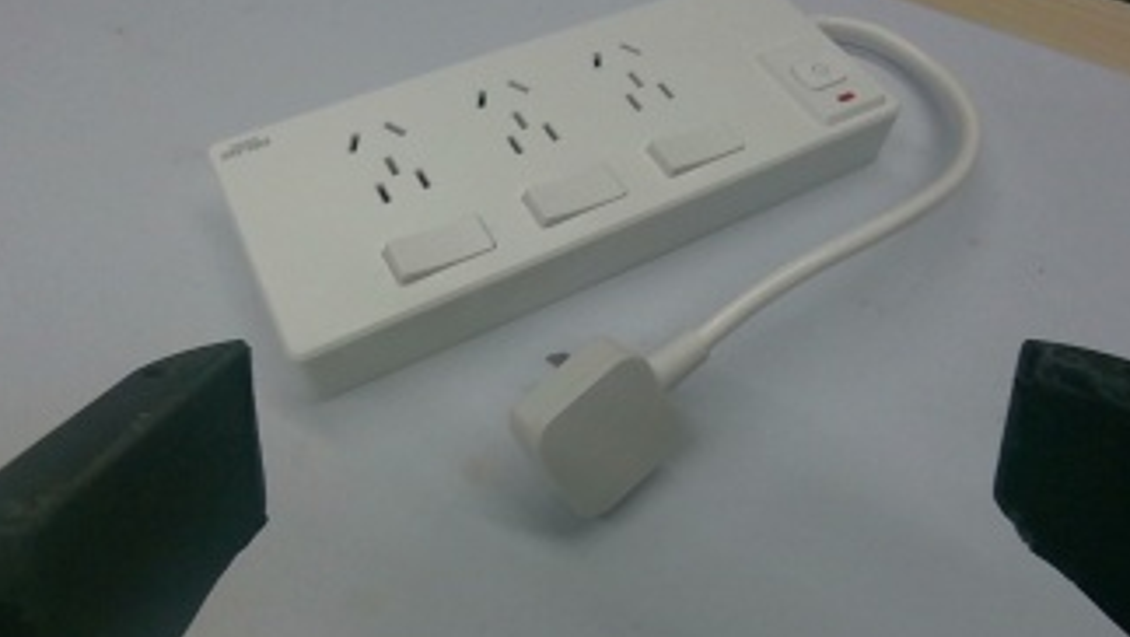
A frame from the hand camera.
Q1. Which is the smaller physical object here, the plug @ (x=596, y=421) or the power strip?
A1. the plug

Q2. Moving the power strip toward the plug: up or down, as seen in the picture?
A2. down

